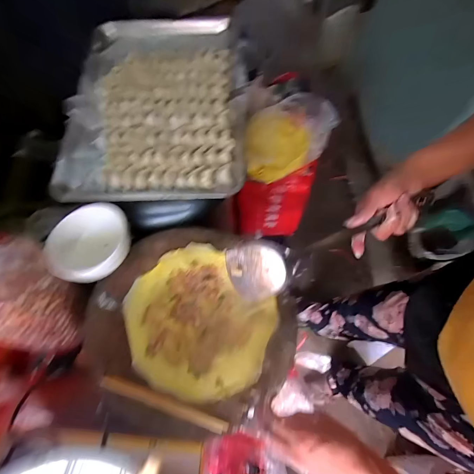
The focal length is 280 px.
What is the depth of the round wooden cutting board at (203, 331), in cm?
50.8
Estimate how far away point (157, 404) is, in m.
0.445
